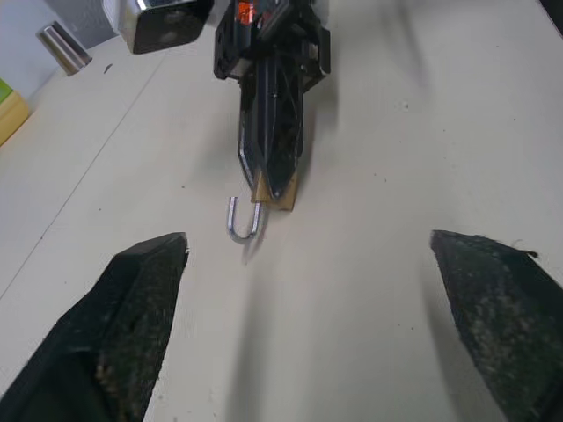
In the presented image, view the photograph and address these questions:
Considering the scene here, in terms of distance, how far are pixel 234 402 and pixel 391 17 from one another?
27.8cm

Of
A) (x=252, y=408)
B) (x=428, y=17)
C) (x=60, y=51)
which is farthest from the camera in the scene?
(x=60, y=51)

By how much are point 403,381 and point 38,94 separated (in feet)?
2.63

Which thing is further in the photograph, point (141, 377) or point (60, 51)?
point (60, 51)

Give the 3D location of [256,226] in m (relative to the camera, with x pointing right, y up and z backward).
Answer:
(-0.013, -0.007, -0.186)

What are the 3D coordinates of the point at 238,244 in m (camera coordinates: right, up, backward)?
(-0.022, -0.017, -0.187)

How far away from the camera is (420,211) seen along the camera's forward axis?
15.2cm

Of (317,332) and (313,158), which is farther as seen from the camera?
(313,158)

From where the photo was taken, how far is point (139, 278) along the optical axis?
0.228 ft

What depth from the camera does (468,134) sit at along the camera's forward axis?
16.6 centimetres

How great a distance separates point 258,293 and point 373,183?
0.08 metres

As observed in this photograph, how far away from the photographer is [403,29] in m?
0.24

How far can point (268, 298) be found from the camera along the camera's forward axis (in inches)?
6.28

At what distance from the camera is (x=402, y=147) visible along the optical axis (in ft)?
0.59

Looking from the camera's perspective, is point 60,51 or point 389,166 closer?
point 389,166

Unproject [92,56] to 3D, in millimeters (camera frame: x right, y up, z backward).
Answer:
(-370, 312, -675)

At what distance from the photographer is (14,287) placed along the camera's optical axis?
26.5 centimetres

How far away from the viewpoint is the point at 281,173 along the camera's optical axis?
181 mm

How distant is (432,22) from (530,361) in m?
0.24

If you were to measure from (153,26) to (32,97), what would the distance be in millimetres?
678

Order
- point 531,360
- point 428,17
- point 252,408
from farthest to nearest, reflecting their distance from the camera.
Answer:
point 428,17, point 252,408, point 531,360

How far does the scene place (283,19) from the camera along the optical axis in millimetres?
162

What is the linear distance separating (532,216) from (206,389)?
0.486ft
